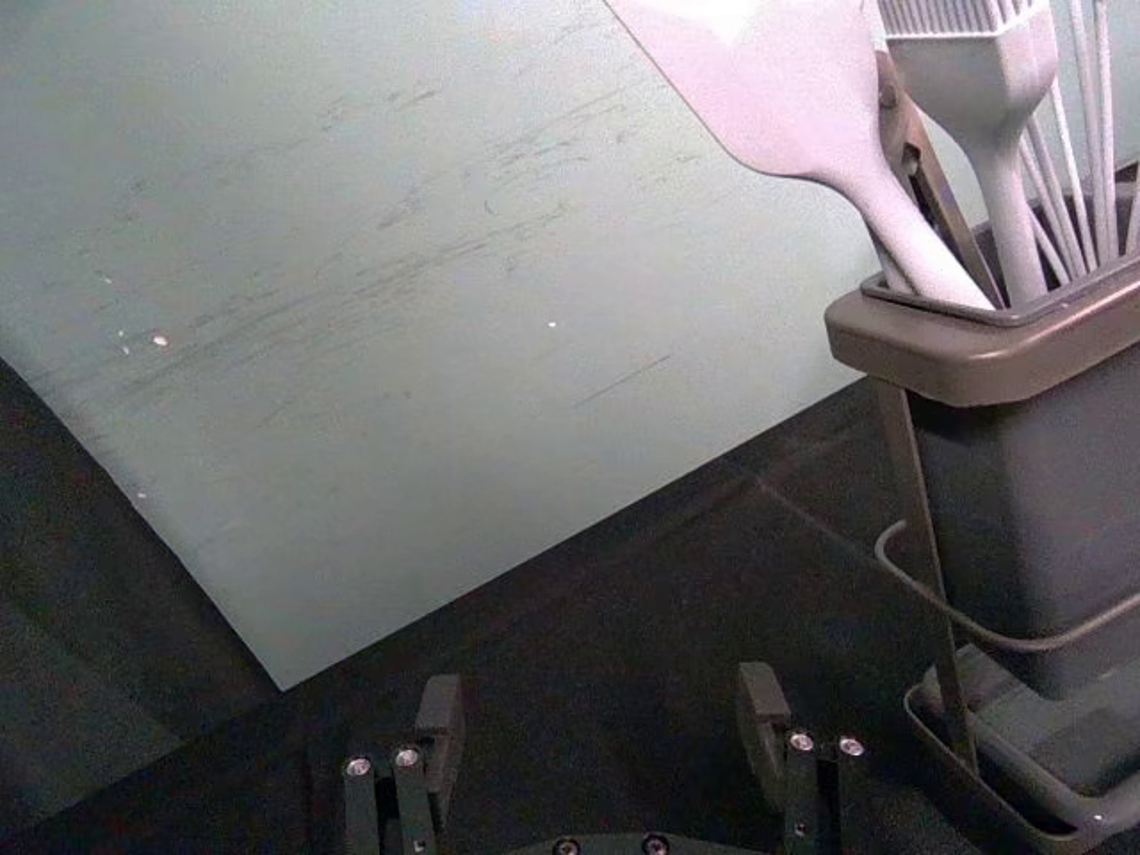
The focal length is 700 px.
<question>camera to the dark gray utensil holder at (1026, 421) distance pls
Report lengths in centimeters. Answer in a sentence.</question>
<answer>The dark gray utensil holder at (1026, 421) has a depth from the camera of 18.5 cm.</answer>
